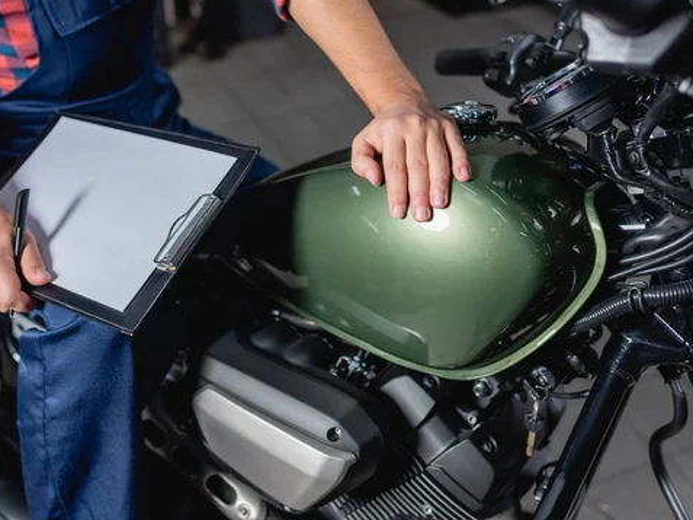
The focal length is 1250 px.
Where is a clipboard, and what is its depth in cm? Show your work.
Pixel: (119, 211)
Opposite edges: (23, 286), (253, 147)
Size in the image = √((253 - 23)² + (286 - 147)²) = 269 px
Actual size ≈ 28.0 cm
Depth = focal length · actual size / size in the image = 1250 · 28.0 / 269 = 130.1 cm
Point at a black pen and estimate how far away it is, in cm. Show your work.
Pixel: (19, 231)
Opposite edges: (12, 317), (23, 189)
Size in the image = √((23 - 12)² + (317 - 189)²) = 128 px
Actual size ≈ 13.1 cm
Depth = focal length · actual size / size in the image = 1250 · 13.1 / 128 = 127.9 cm
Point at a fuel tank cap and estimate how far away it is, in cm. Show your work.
Pixel: (471, 112)
Opposite edges: (442, 109), (497, 114)
Size in the image = √((497 - 442)² + (114 - 109)²) = 55 px
Actual size ≈ 5.7 cm
Depth = focal length · actual size / size in the image = 1250 · 5.7 / 55 = 129.5 cm
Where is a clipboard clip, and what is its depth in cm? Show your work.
Pixel: (185, 233)
Opposite edges: (159, 269), (211, 193)
Size in the image = √((211 - 159)² + (269 - 193)²) = 92 px
Actual size ≈ 9.1 cm
Depth = focal length · actual size / size in the image = 1250 · 9.1 / 92 = 123.6 cm
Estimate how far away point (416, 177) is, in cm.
118.4
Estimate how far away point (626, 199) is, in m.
1.272
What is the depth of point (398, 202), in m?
1.184
